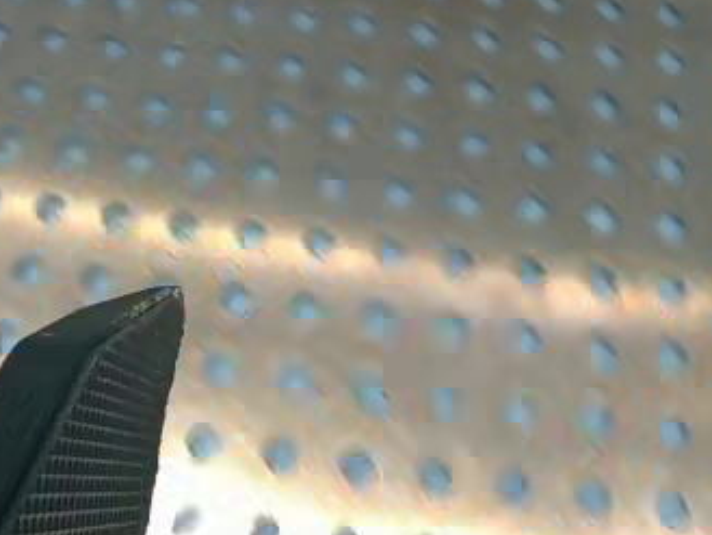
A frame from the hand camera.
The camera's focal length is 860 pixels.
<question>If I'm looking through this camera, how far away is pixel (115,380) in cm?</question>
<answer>8.2</answer>
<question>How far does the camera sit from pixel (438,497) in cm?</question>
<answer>18.9</answer>
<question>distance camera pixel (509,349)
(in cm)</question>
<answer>20.0</answer>
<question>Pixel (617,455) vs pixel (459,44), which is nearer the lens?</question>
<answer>pixel (617,455)</answer>
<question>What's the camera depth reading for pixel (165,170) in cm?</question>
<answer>21.7</answer>
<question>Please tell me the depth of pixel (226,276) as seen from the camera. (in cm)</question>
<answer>20.5</answer>
